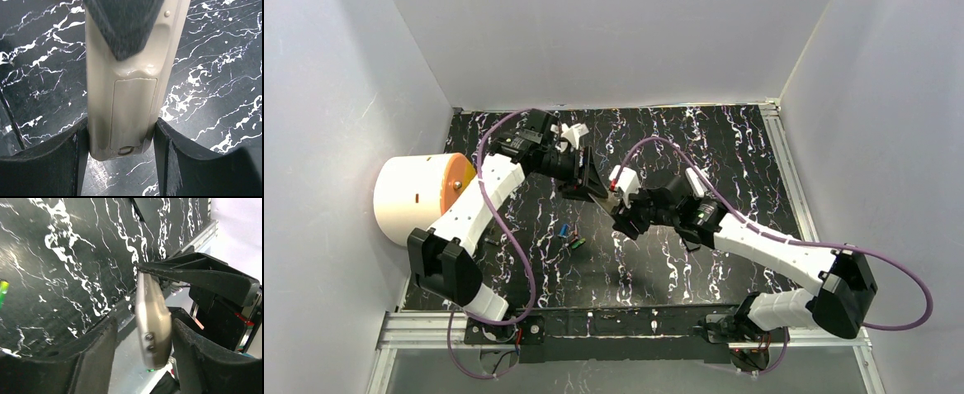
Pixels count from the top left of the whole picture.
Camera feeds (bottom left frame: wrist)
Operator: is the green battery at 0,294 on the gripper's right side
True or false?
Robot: false
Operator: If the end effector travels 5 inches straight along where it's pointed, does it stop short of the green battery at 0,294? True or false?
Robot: false
